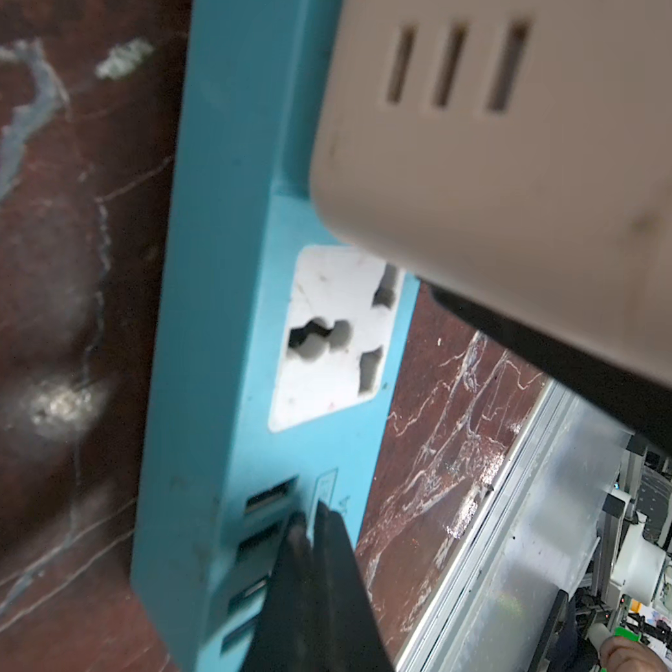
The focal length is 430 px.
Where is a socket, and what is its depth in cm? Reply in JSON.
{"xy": [230, 233], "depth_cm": 7.3}
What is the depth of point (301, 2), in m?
0.061
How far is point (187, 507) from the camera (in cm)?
8.6
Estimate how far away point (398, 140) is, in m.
0.048
